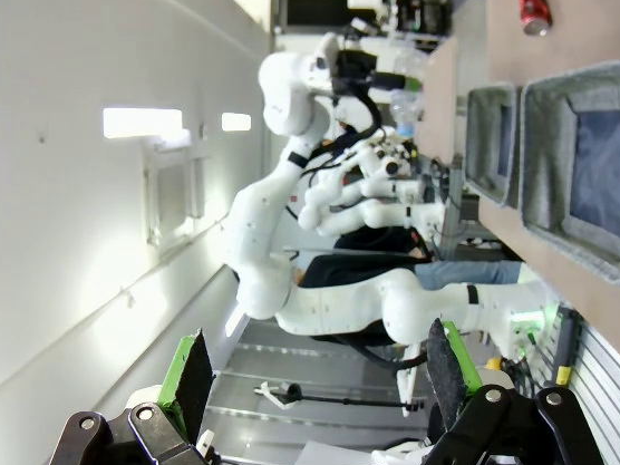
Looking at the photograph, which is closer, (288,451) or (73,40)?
(73,40)

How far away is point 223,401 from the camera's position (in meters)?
4.069

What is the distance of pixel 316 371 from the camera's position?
4.478 m

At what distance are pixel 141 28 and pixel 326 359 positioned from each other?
387.2 centimetres

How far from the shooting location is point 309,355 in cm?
464.6

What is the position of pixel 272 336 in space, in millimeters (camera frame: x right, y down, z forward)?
(-446, 1253, 4825)

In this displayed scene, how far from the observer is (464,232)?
1.887m

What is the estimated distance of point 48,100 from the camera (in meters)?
1.685

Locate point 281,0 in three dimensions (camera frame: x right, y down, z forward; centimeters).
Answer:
(-37.7, -328.1, 514.0)

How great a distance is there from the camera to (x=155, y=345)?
2891 mm

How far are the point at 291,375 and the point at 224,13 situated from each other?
3.972 metres

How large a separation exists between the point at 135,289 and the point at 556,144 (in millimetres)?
2602

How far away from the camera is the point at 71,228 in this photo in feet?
6.416

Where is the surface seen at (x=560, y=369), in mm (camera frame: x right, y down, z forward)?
(507, 276, 684)

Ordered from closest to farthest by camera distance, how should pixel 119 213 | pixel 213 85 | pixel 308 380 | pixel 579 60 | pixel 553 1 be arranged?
1. pixel 579 60
2. pixel 553 1
3. pixel 119 213
4. pixel 213 85
5. pixel 308 380

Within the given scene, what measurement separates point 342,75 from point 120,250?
2.148 metres

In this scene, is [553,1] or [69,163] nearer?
[553,1]

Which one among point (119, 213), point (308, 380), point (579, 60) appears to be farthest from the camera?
point (308, 380)

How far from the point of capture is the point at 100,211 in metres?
2.204

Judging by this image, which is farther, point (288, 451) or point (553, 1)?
point (288, 451)

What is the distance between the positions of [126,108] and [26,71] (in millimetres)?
895

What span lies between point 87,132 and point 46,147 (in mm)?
346

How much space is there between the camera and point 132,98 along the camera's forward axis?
2420mm
